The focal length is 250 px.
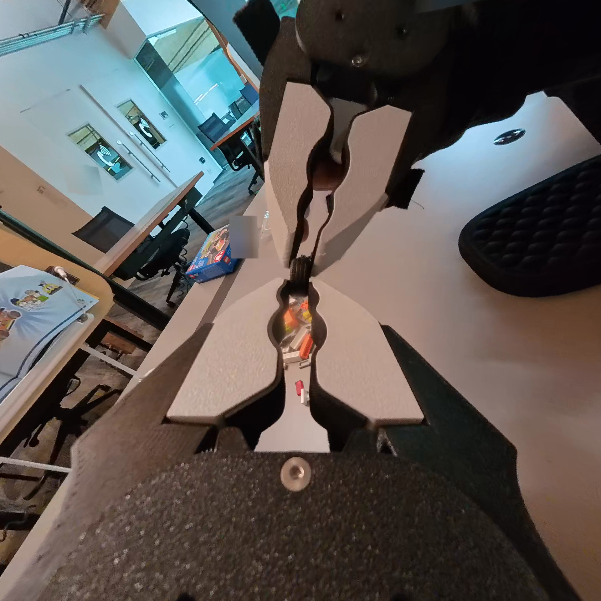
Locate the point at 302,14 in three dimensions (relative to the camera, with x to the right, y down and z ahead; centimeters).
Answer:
(0.1, -13.9, 12.2)

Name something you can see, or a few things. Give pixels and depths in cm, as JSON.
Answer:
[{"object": "blue lego box", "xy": [211, 257], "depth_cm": 60.9}, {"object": "white table", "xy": [455, 341], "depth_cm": 23.1}]

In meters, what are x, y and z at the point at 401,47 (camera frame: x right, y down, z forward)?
(0.048, -0.120, 0.119)

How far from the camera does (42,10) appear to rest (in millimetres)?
3668

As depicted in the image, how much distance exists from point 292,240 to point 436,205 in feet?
1.040

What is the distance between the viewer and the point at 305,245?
1.622ft

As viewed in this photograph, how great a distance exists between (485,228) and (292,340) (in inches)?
9.93

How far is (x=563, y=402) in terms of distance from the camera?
17.0 centimetres

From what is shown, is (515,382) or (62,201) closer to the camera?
(515,382)

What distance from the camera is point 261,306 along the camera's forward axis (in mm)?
104

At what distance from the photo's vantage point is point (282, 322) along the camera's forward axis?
0.339 ft

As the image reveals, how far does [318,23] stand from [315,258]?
0.368 ft

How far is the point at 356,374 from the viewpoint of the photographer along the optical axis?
0.075 m

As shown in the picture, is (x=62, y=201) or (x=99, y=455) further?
(x=62, y=201)

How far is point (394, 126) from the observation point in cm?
12.5

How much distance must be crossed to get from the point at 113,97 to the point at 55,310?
617.4cm

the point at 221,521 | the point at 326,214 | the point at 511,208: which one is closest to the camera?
the point at 221,521

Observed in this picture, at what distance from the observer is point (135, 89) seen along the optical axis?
15.549ft
